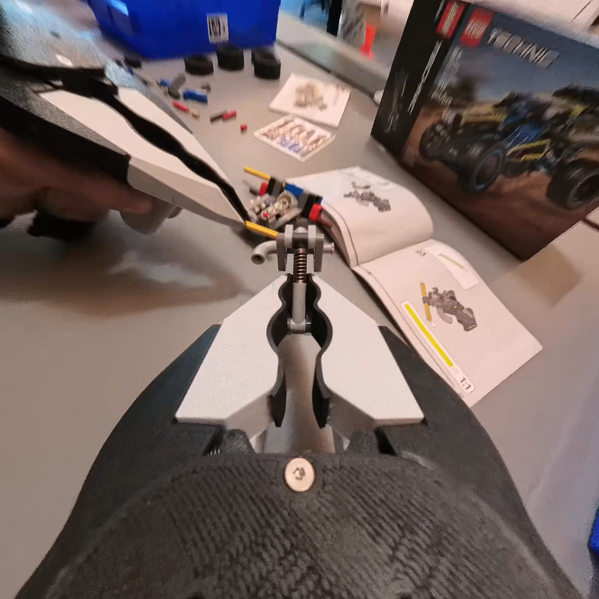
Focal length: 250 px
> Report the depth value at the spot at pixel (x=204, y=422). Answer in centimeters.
6.3 centimeters
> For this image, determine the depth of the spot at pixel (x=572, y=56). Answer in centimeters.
18.3 centimeters
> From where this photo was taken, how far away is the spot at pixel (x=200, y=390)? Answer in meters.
0.070 meters
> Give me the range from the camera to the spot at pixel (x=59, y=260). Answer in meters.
0.190 meters
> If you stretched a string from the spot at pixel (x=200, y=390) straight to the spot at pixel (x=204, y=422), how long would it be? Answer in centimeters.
1.0 centimeters
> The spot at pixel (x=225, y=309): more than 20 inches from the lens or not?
Nope
